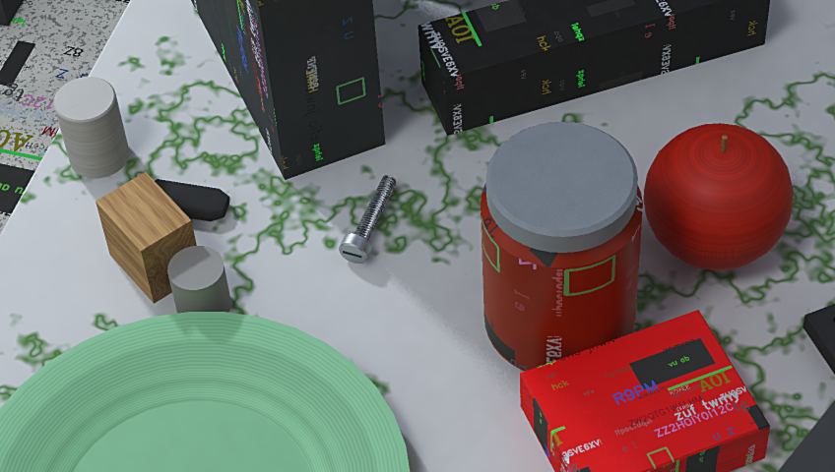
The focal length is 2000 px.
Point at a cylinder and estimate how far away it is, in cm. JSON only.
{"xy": [92, 127], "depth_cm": 100.5}
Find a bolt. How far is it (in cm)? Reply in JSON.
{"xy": [358, 241], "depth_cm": 98.2}
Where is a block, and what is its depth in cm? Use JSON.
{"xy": [145, 233], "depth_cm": 95.6}
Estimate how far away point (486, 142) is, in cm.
103.9
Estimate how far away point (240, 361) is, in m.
0.944
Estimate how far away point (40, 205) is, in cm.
102.6
